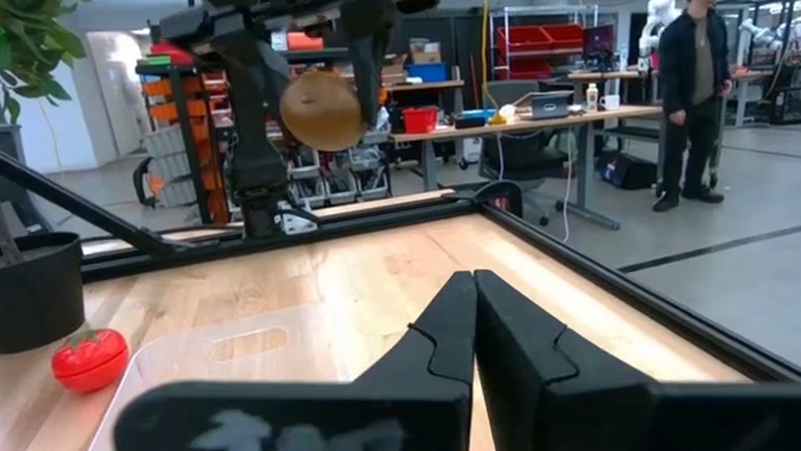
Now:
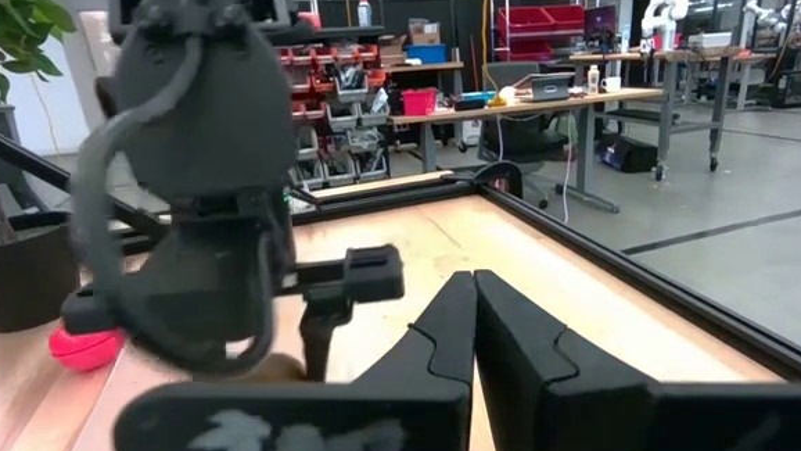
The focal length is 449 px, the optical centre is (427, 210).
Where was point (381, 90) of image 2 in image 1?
[383, 109]
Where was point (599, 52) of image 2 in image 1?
[597, 70]
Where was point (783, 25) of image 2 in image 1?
[779, 43]
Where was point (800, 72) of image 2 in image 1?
[797, 89]
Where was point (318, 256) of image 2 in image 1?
[319, 276]
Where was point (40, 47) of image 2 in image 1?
[51, 73]
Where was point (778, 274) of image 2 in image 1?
[780, 290]
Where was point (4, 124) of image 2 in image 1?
[10, 142]
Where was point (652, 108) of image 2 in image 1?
[651, 126]
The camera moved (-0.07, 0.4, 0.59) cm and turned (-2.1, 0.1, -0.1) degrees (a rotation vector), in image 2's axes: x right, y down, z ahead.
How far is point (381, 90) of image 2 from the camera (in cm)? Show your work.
Same point in image 1: (383, 109)
Lens distortion: small
Without the rotation = (383, 109) rotated by (2.1, -0.1, 0.1) degrees = (382, 91)
Parallax in x = 382 - 381 = 1 px, too small to triangulate
Depth ≈ 221.6 cm
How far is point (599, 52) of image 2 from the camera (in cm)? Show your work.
Same point in image 1: (597, 70)
Lens distortion: small
Without the rotation = (597, 70) rotated by (2.1, -0.1, 0.1) degrees = (598, 52)
Parallax in x = 598 - 599 = -1 px, too small to triangulate
Depth ≈ 368.1 cm
